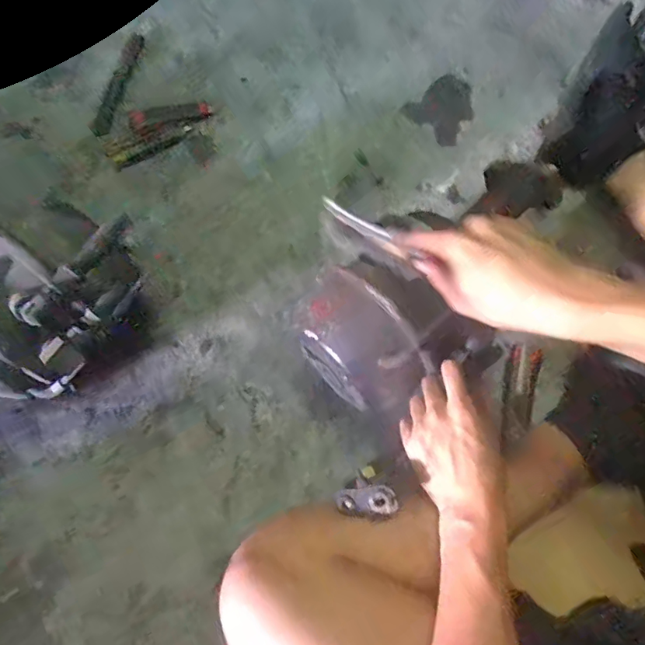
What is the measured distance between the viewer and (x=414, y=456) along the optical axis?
0.45 m

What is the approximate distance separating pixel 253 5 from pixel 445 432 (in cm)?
93.3

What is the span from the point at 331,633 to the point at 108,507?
30.9 cm

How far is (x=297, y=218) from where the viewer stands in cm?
73.5

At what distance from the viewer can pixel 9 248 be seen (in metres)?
0.49

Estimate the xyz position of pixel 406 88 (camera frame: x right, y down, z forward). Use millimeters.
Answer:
(149, -418, 843)

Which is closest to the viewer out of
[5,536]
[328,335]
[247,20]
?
[328,335]

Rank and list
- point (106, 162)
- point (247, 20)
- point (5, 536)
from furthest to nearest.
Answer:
point (247, 20)
point (106, 162)
point (5, 536)

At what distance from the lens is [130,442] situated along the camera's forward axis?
58.4cm

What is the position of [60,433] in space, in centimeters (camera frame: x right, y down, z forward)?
(-32.3, 13.6, 58.2)

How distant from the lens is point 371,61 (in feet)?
2.79

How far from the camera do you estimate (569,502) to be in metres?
0.58

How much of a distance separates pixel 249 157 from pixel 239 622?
25.55 inches

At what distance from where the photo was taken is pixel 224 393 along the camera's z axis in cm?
62.3

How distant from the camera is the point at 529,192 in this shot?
1.994ft

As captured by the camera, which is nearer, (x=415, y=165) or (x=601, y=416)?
(x=601, y=416)

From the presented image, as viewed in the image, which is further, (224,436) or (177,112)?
(177,112)

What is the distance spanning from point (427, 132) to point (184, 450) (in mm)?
628

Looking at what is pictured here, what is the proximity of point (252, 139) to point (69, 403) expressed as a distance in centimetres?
49.4

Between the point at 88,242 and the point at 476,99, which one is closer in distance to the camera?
the point at 88,242

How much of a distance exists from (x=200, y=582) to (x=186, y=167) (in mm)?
603

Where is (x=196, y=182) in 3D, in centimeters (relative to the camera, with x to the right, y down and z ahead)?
(-20.3, -22.7, 76.4)

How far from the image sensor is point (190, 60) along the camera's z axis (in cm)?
85.4
